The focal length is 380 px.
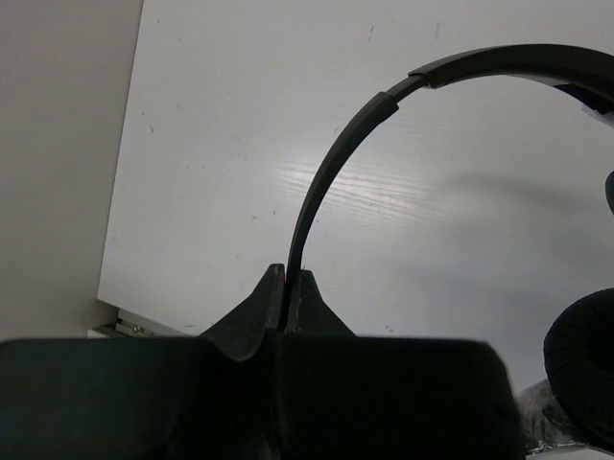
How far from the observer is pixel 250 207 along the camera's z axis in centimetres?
42.8

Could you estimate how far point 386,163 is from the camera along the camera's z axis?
376 millimetres

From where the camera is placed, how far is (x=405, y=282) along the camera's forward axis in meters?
0.37

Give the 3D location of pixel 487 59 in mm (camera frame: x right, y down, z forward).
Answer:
(47, -46, 98)

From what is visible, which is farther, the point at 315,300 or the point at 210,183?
the point at 210,183

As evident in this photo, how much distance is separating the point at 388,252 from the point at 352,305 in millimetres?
66

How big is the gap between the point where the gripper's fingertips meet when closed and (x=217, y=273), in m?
0.31

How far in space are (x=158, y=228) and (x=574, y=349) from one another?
0.44 meters

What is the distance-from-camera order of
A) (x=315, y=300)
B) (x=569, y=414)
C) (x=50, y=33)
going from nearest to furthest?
(x=315, y=300)
(x=569, y=414)
(x=50, y=33)

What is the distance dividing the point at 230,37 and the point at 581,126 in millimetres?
368

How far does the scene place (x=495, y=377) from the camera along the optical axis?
32mm

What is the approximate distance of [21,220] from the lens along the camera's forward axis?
407 mm

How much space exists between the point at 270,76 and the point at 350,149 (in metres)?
0.34

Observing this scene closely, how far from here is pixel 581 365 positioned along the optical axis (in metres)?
0.15

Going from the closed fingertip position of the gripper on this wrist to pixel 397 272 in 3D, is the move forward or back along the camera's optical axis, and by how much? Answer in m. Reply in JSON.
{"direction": "forward", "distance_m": 0.226}

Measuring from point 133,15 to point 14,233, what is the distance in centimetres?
29.9

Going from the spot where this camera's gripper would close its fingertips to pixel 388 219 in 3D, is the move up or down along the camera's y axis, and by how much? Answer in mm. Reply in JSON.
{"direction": "up", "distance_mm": 30}

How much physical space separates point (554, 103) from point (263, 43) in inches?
11.70

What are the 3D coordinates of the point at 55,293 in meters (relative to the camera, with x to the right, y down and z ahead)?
(-0.311, 0.074, 0.461)

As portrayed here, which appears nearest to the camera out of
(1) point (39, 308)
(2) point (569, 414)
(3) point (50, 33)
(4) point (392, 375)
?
(4) point (392, 375)

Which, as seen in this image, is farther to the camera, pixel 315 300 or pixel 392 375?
pixel 315 300

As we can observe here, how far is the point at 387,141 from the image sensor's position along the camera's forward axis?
0.38 metres

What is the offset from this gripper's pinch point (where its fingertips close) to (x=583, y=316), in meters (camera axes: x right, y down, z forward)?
(0.124, 0.019, 0.009)

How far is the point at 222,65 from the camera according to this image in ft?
1.43

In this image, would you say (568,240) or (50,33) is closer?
(568,240)

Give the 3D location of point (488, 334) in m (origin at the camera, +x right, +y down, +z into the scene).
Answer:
(0.169, 0.095, 0.348)

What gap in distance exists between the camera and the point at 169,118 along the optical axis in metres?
0.46
